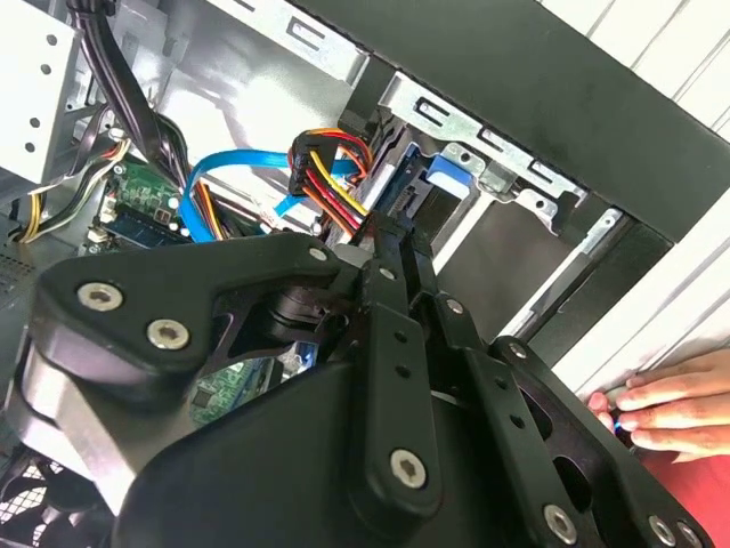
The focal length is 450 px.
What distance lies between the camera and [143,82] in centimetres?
25.0

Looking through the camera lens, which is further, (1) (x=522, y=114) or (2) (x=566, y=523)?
(1) (x=522, y=114)

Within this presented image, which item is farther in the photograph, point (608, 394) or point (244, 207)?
point (608, 394)

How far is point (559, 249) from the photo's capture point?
19.0 cm

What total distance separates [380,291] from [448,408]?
3.3cm

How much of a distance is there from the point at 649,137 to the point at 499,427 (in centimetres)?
12.1

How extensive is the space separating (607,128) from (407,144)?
0.240 ft

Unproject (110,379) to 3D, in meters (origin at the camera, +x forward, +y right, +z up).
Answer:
(0.068, -0.038, -0.016)

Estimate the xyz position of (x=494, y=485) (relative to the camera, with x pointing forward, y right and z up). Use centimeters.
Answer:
(7.7, 2.3, -3.7)

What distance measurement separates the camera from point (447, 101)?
149mm

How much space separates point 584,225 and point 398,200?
7.2 cm

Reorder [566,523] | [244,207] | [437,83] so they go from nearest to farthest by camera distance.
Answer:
[566,523] → [437,83] → [244,207]

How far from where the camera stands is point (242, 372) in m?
0.41

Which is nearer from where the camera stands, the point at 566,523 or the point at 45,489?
the point at 566,523

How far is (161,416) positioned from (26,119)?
0.15 meters

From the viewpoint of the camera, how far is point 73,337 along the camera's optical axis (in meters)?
0.07

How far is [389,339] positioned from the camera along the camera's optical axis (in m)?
0.09

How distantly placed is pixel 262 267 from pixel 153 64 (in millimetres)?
207

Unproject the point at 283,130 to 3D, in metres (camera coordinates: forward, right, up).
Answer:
(0.323, -0.057, 0.100)

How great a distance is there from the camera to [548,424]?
109mm

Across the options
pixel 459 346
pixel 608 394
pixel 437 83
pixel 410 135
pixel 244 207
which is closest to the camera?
pixel 459 346

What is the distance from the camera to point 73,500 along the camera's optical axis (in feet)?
1.11

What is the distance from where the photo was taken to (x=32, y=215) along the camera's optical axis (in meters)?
0.31
